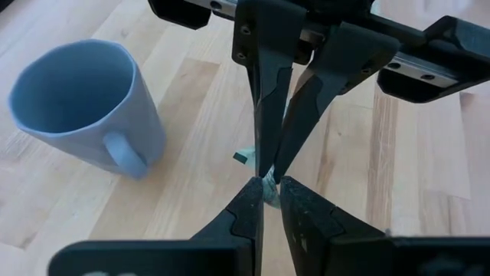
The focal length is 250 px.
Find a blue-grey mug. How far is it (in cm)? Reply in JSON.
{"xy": [82, 106], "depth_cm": 21.3}
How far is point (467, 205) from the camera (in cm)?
22.6
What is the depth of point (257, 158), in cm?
11.9
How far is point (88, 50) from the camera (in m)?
0.20
